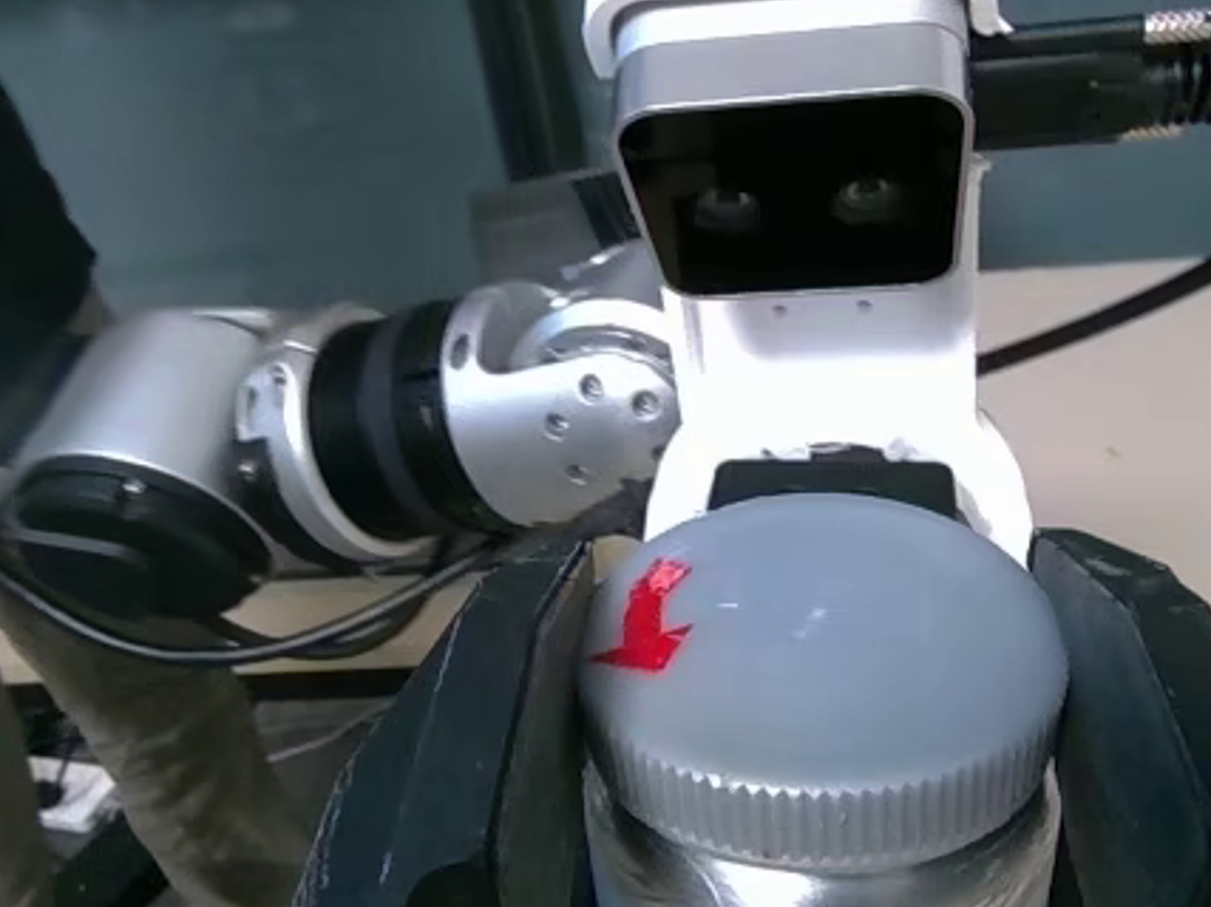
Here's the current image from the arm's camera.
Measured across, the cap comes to 1.9 inches.
